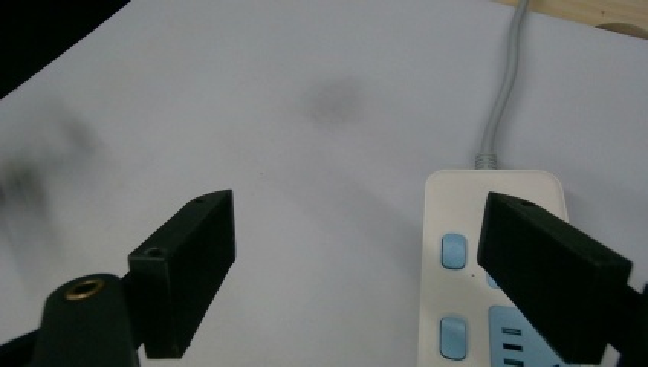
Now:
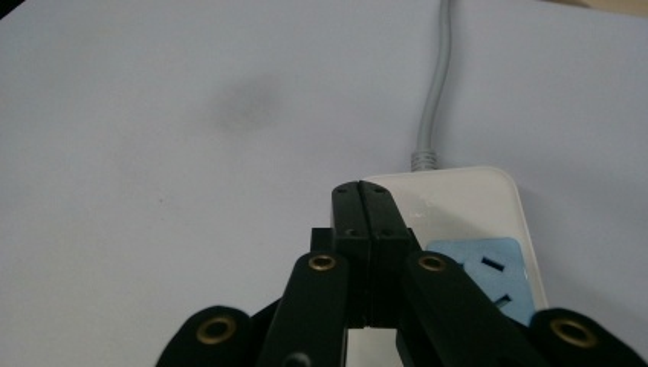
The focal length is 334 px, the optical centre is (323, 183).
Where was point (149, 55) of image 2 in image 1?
[246, 50]
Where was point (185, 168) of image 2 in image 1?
[281, 150]
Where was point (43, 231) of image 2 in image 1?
[166, 189]
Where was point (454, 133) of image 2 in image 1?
[513, 140]
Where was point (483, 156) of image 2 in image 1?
[537, 162]
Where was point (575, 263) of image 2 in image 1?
hidden
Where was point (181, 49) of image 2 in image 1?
[275, 47]
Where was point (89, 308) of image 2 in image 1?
hidden
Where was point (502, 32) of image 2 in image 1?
[566, 54]
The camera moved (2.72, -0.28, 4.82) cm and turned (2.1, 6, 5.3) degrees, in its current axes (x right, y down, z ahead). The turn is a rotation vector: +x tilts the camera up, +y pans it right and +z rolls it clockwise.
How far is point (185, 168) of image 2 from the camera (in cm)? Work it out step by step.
Same point in image 1: (281, 150)
Lens distortion: small
Corrected for the turn = (281, 150) rotated by (-2.1, -6, -5.3) degrees = (243, 168)
Disparity in x = 243 - 185 = 58 px
Pixels from centre = 243 - 323 = -80 px
Depth = (focal length · move right - pixels from centre · move ahead) / disparity = (334 · 2.72 - (-80) · 4.82) / 58 = (908.48 - (-385.6)) / 58 = 1294.08 / 58 = 22.3 cm
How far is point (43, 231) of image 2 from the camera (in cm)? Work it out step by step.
Same point in image 1: (166, 189)
Lens distortion: small
Corrected for the turn = (166, 189) rotated by (-2.1, -6, -5.3) degrees = (122, 219)
Disparity in x = 122 - 43 = 79 px
Pixels from centre = 122 - 323 = -201 px
Depth = (focal length · move right - pixels from centre · move ahead) / disparity = (334 · 2.72 - (-201) · 4.82) / 79 = (908.48 - (-968.82)) / 79 = 1877.3 / 79 = 23.8 cm
